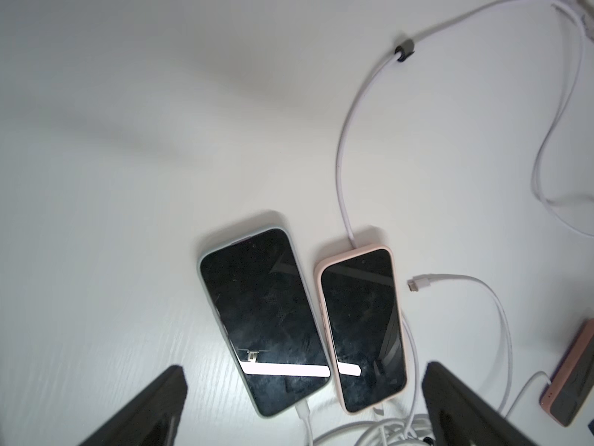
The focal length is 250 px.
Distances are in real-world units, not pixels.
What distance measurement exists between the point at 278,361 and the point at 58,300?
163mm

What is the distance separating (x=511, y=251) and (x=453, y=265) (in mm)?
89

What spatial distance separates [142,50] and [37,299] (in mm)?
168

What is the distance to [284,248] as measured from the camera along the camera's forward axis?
0.671 feet

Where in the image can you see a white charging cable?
(306, 419)

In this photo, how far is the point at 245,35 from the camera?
0.188m

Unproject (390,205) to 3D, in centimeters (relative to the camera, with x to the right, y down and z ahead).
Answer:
(9.0, -1.5, 23.6)

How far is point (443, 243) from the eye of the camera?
25.8 cm

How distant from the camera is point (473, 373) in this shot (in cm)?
29.3

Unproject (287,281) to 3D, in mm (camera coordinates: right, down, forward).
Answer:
(-7, 46, 208)

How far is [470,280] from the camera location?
273 millimetres

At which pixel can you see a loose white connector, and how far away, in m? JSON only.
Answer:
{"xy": [413, 287], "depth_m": 0.254}

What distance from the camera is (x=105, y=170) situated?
173 millimetres

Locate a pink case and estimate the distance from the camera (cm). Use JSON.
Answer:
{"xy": [361, 327], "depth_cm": 23.2}

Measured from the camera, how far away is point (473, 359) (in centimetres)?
29.0

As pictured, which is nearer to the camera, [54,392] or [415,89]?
[54,392]

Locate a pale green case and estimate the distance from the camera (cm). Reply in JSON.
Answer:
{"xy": [265, 320], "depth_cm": 20.7}

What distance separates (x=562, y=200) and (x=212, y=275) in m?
0.418

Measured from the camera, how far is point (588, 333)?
0.332 meters

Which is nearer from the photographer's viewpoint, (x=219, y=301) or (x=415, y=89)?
(x=219, y=301)

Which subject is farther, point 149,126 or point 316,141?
point 316,141
